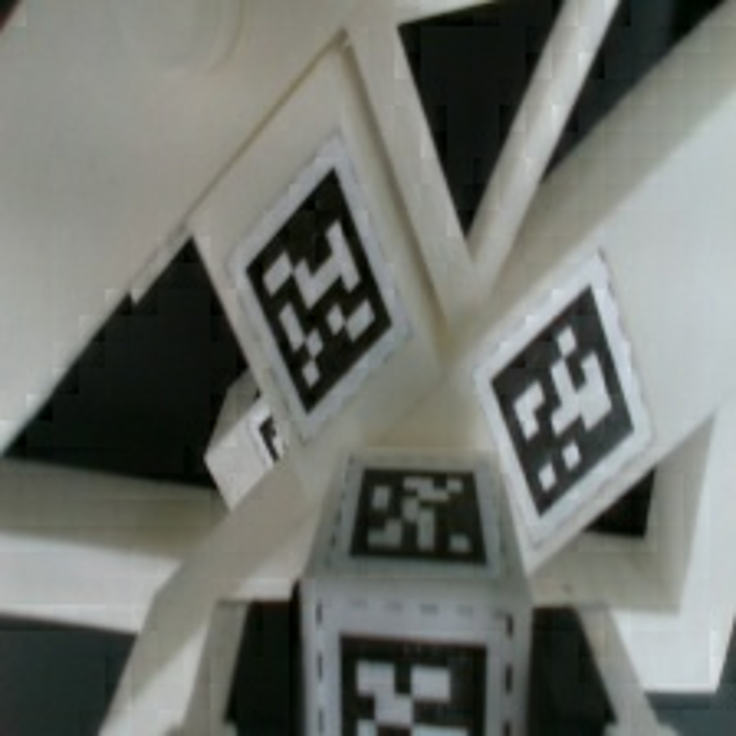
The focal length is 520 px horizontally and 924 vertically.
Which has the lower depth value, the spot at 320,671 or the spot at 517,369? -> spot at 320,671
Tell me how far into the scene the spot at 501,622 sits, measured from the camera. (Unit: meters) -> 0.066
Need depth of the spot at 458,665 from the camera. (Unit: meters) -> 0.068
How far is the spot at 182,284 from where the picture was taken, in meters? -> 0.202
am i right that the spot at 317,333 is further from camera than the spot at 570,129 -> No.
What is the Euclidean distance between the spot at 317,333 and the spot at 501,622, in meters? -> 0.049
